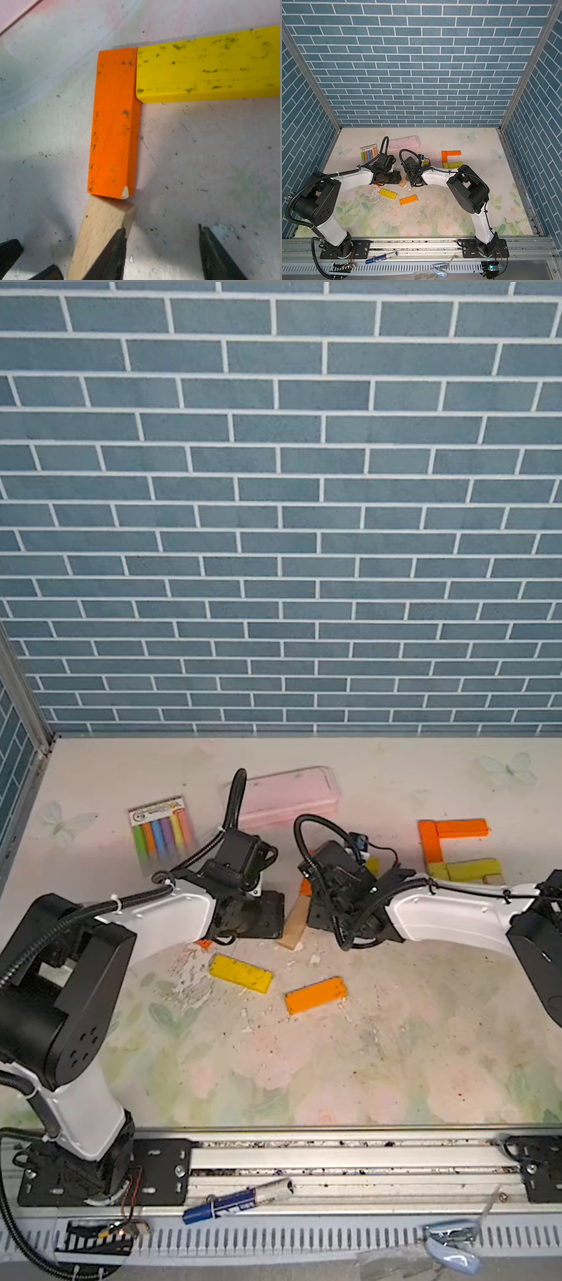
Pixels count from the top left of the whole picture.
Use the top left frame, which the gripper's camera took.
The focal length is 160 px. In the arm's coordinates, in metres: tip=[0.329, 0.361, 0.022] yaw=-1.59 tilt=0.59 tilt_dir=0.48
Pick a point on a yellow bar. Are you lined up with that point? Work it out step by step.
Yellow bar: pixel (225, 63)
Spot straight below the gripper: (163, 229)
Gap right in the picture: about 0.037 m
Gap up in the picture: about 0.090 m
Picture right, in the arm's axes = (cos(yaw), sin(yaw)) = (cos(-1.59), sin(-1.59)) = (-0.019, -1.000)
Picture up, in the arm's axes = (-sin(yaw), cos(yaw)) = (1.000, -0.019)
Move = gap right * picture right + gap up * picture up = 0.037 * (-0.019, -1.000) + 0.090 * (1.000, -0.019) = (0.089, -0.039) m
Goal = tip + move = (0.329, 0.361) + (0.089, -0.039) = (0.418, 0.322) m
Distance to move = sqrt(0.089^2 + (-0.039)^2) = 0.097 m
Lined up (within 0.02 m)? 0.097 >= 0.02, so no
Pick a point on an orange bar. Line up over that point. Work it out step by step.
Orange bar: pixel (114, 121)
Spot straight below the gripper: (163, 229)
Gap right in the picture: about -0.027 m
Gap up in the picture: about 0.064 m
Picture right, in the arm's axes = (cos(yaw), sin(yaw)) = (cos(-1.59), sin(-1.59)) = (-0.019, -1.000)
Picture up, in the arm's axes = (-sin(yaw), cos(yaw)) = (1.000, -0.019)
Move = gap right * picture right + gap up * picture up = -0.027 * (-0.019, -1.000) + 0.064 * (1.000, -0.019) = (0.065, 0.026) m
Goal = tip + move = (0.329, 0.361) + (0.065, 0.026) = (0.394, 0.387) m
Distance to move = sqrt(0.065^2 + 0.026^2) = 0.070 m
Lined up before the move (within 0.02 m)? 0.070 >= 0.02, so no
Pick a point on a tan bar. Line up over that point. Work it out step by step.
Tan bar: pixel (99, 233)
Spot straight below the gripper: (163, 229)
Gap right in the picture: about -0.037 m
Gap up in the picture: about -0.001 m
Picture right, in the arm's axes = (cos(yaw), sin(yaw)) = (cos(-1.59), sin(-1.59)) = (-0.019, -1.000)
Picture up, in the arm's axes = (-sin(yaw), cos(yaw)) = (1.000, -0.019)
Move = gap right * picture right + gap up * picture up = -0.037 * (-0.019, -1.000) + (-0.001) * (1.000, -0.019) = (0.000, 0.037) m
Goal = tip + move = (0.329, 0.361) + (0.000, 0.037) = (0.329, 0.398) m
Distance to move = sqrt(0.000^2 + 0.037^2) = 0.037 m
Lined up before the move (within 0.02 m)? 0.037 >= 0.02, so no
